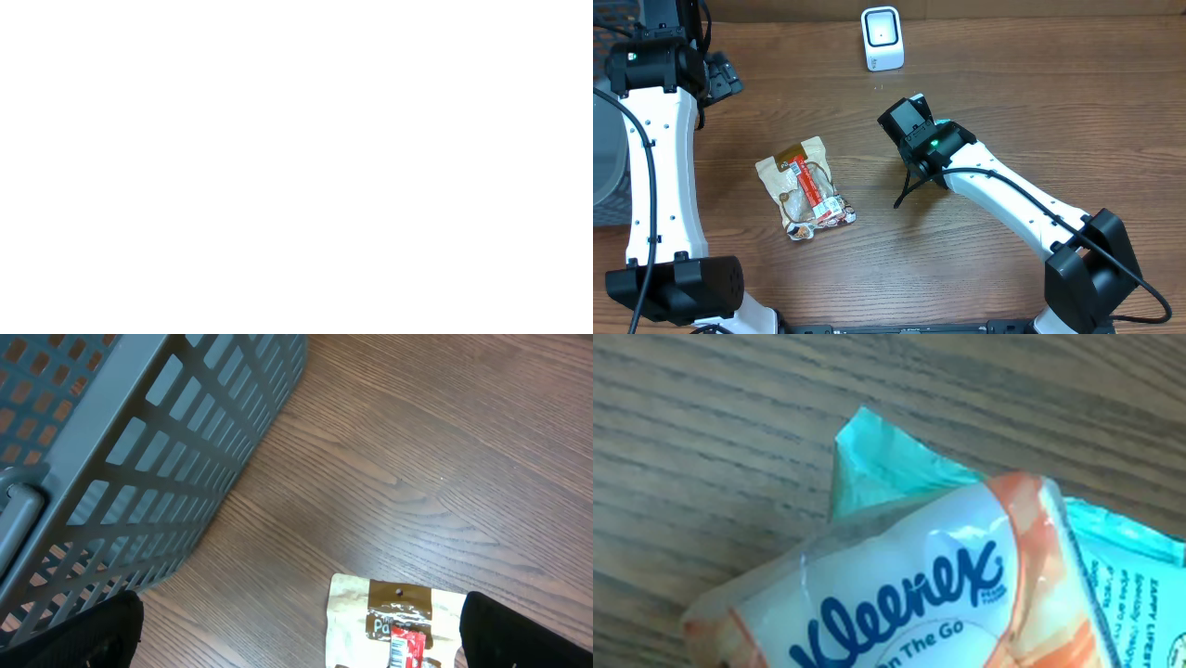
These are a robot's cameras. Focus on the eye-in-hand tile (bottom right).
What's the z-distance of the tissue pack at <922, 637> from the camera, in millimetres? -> Approximately 83 mm.
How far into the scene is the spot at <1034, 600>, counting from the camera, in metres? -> Looks like 0.089 m.
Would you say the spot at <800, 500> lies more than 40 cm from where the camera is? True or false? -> false
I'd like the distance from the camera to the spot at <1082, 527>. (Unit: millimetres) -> Approximately 121 mm.
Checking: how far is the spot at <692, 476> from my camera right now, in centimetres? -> 20.5 cm, roughly.
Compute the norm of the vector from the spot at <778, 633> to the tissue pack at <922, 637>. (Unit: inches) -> Around 0.7 in, point to point.
